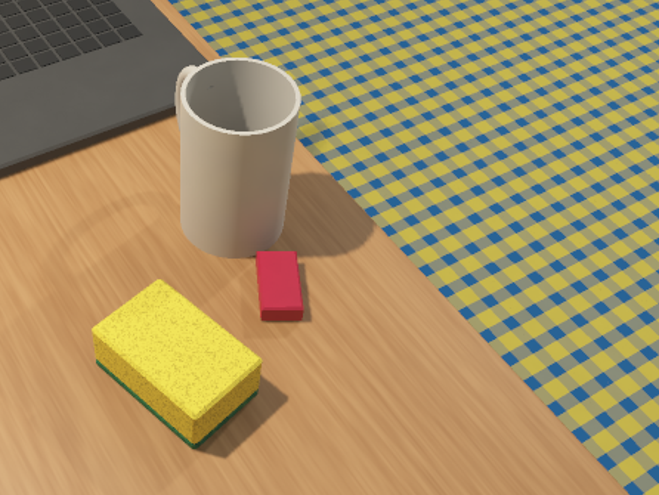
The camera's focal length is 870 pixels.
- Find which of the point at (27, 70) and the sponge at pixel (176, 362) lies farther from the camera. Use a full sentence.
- Out of the point at (27, 70) and the sponge at pixel (176, 362), the one further from the camera is the point at (27, 70).
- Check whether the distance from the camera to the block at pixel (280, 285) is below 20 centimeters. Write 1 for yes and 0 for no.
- 0
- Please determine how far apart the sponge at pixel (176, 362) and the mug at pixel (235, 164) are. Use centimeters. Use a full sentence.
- The actual distance between the sponge at pixel (176, 362) and the mug at pixel (235, 164) is close to 12.8 centimeters.
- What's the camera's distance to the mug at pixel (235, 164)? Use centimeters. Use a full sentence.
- In this image, the depth of the mug at pixel (235, 164) is roughly 53.6 centimeters.
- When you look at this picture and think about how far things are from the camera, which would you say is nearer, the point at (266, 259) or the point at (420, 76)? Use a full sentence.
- Of the two, the point at (266, 259) and the point at (420, 76), the one nearest the camera is the point at (266, 259).
